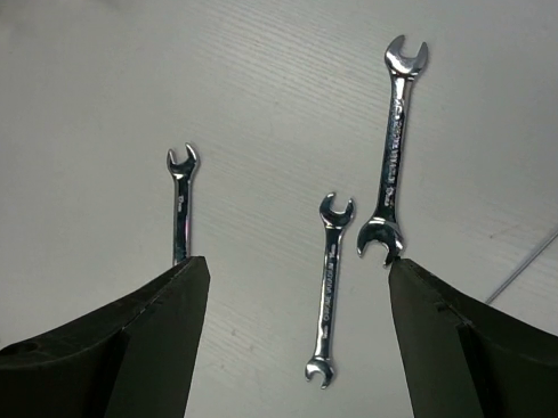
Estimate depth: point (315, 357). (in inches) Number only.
12.3
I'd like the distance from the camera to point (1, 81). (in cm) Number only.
38.9
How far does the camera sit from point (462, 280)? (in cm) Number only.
28.9
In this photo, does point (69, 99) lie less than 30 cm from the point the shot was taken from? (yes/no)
No.
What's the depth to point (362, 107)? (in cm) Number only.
30.9
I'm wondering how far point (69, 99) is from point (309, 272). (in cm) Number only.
24.2
